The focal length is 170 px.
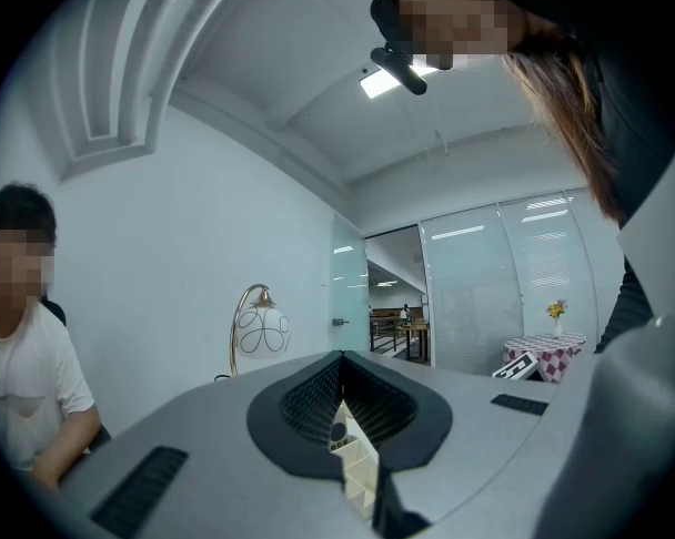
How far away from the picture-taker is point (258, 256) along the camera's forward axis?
125.2 centimetres

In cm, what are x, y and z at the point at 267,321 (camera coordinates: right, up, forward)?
(-14.4, -10.5, 31.9)

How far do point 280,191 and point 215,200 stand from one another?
26.09 inches

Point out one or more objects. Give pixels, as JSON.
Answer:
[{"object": "tray", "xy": [356, 466]}]

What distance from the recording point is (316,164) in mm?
2316

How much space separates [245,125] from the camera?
140.0 centimetres

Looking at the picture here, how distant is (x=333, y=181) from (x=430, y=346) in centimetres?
284.1

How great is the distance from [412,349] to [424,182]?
3260mm

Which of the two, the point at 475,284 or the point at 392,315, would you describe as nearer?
the point at 475,284

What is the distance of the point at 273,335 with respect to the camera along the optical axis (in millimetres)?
315

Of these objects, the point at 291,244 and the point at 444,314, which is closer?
the point at 291,244

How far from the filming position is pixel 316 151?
2343 mm

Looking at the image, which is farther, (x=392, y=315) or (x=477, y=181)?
(x=392, y=315)

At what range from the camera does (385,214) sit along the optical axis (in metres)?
2.609

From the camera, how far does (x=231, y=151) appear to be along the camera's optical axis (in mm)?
1134

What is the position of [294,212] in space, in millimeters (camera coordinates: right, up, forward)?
(-441, 591, 1652)

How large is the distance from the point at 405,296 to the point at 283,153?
286.7 centimetres

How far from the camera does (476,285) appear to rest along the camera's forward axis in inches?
64.76
